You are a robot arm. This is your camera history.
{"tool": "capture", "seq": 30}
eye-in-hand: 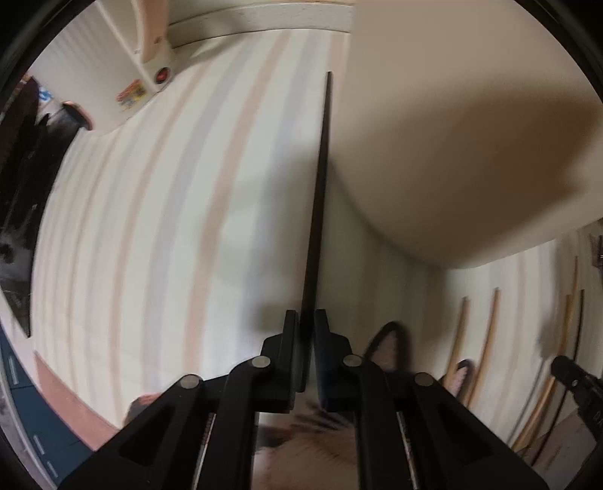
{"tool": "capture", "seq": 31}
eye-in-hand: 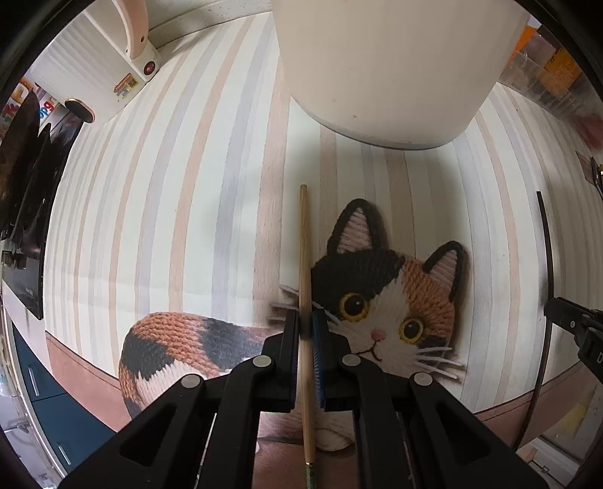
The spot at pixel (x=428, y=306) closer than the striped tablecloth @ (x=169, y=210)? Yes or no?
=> yes
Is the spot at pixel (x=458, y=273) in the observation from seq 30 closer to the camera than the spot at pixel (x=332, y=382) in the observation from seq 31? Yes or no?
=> no
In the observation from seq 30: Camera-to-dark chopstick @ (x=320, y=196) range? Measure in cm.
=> 13.2
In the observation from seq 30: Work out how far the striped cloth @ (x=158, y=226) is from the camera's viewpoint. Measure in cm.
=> 13.4
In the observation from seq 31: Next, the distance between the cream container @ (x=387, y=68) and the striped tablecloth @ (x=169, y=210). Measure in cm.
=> 16.5
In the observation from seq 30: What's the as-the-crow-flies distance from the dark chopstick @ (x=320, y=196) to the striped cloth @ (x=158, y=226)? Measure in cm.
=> 11.1
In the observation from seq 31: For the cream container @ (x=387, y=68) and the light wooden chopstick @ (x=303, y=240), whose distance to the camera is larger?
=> light wooden chopstick
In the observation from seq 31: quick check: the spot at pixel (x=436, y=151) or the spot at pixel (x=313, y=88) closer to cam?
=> spot at pixel (x=313, y=88)
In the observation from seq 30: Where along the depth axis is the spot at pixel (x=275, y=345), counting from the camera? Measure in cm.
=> 9.2
